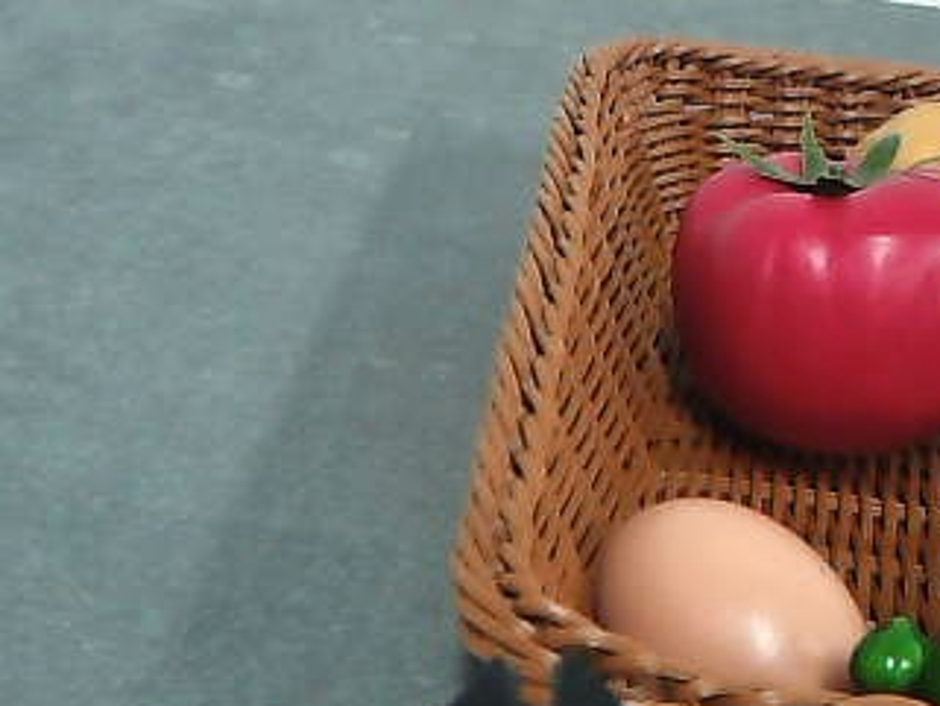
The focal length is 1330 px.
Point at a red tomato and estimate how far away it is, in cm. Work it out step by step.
Position in the image: (850, 323)
Endpoints: (846, 452), (854, 192)
Span in pixels = √((854 - 846)² + (452 - 192)²) = 260 px
True span ≈ 6.4 cm
Distance from the camera = focal length × true span / span in pixels = 1330 × 6.4 / 260 = 32.7 cm
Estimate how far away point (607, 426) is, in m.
0.309
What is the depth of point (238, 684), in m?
0.271
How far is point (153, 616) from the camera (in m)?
0.284
